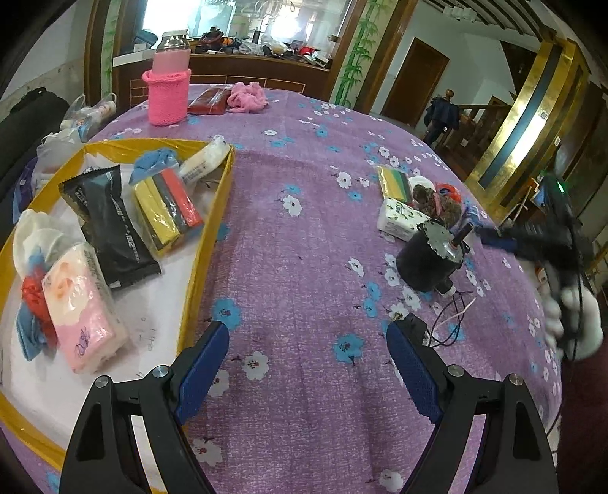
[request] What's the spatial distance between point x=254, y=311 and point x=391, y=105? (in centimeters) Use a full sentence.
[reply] A straight line from point x=254, y=311 to point x=391, y=105 would be 492.7 cm long.
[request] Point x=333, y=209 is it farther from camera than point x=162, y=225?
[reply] yes
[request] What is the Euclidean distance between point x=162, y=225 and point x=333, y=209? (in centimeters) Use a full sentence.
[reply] Between point x=162, y=225 and point x=333, y=209, the distance is 18.3 cm.
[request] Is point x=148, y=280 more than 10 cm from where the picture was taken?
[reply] yes
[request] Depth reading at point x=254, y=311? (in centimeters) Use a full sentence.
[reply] Seen from the camera, point x=254, y=311 lies at a depth of 16.7 cm.
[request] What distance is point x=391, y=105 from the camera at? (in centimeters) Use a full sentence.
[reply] Along the camera's viewing axis, point x=391, y=105 is 366.2 cm out.
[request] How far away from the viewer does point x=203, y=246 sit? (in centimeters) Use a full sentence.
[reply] Point x=203, y=246 has a depth from the camera of 15.0 cm.
